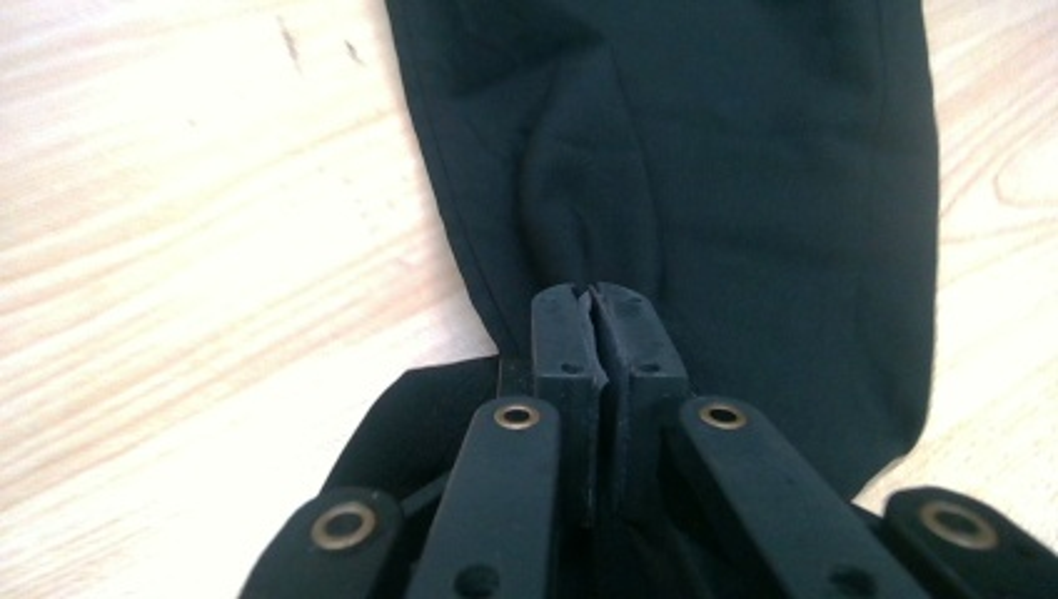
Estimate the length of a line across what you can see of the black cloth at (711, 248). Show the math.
Real size ≈ 13.6 cm
Edges: (452, 248), (934, 248)
Size in the image = 934 − 452 = 482 px
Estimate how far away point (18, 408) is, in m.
0.14
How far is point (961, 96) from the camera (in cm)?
18.0
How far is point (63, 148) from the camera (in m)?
0.19
